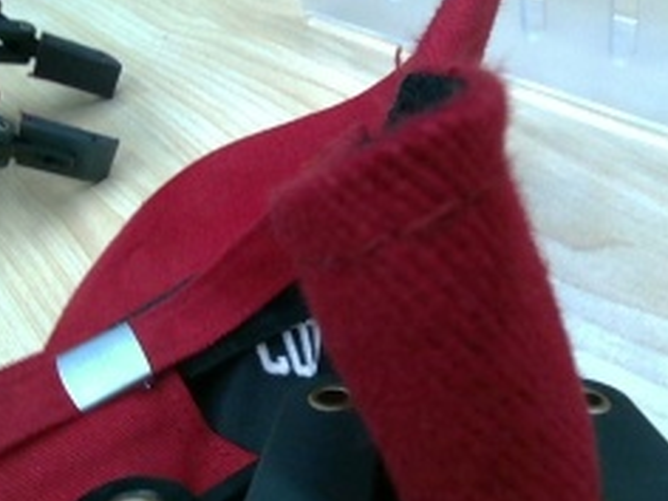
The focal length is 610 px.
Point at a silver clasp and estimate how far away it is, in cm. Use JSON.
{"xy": [103, 363], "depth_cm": 18.9}
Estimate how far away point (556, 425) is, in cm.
5.6
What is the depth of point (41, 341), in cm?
24.0
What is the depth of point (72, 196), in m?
0.292
